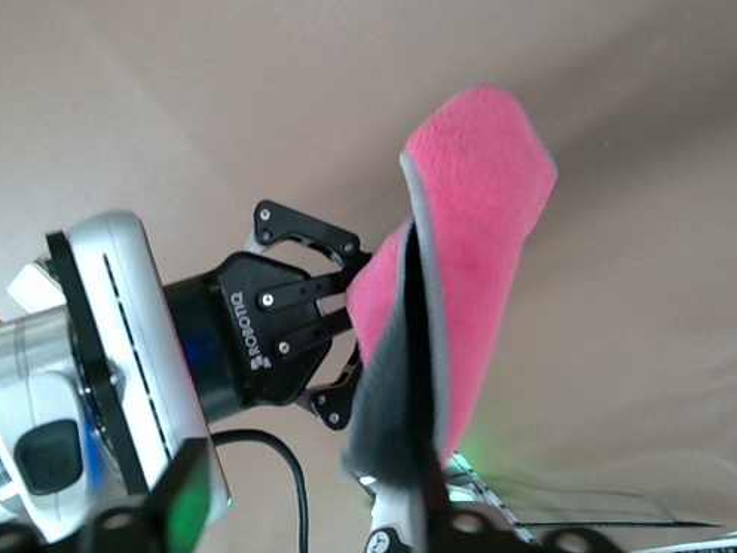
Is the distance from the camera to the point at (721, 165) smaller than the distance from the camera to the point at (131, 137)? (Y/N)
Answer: Y
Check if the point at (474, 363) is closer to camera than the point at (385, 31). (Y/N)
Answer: Y
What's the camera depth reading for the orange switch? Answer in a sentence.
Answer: I can't spot any orange switch.
